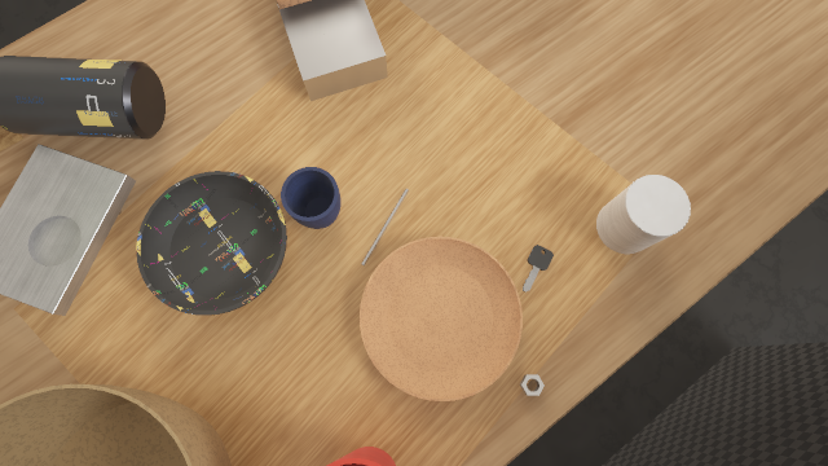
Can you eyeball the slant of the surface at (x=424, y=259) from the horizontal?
25°.
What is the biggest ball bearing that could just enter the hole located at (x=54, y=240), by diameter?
4.4 cm.
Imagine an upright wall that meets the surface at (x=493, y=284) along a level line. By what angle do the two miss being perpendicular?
27°.
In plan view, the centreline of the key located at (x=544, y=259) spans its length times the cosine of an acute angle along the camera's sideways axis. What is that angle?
62°.
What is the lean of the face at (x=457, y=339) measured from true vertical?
90°.
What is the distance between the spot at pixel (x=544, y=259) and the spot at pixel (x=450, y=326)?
10.0 cm.
